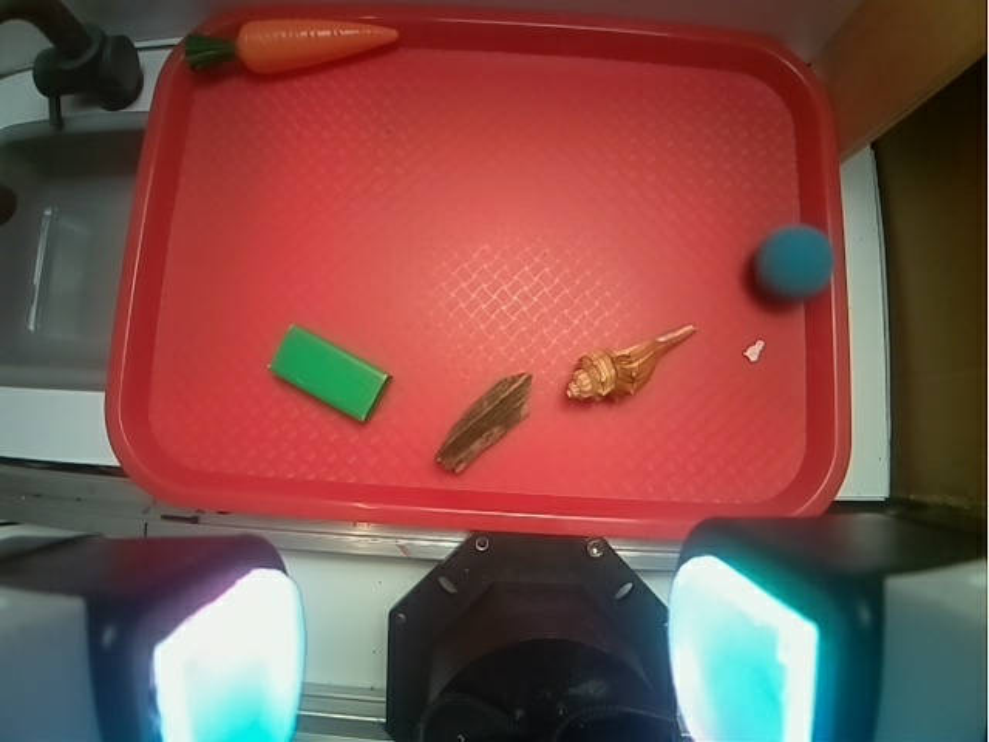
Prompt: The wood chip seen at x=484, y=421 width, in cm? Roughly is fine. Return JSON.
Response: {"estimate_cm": 2}

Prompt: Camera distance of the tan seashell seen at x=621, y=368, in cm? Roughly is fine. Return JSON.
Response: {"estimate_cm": 27}

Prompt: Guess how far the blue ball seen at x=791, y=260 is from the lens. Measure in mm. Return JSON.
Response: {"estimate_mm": 263}

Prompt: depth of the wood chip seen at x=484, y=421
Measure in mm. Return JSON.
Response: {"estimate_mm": 265}

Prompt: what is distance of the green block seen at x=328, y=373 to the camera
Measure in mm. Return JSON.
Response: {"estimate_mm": 270}

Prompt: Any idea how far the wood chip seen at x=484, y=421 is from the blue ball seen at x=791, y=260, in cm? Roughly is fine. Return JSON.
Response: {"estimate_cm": 18}

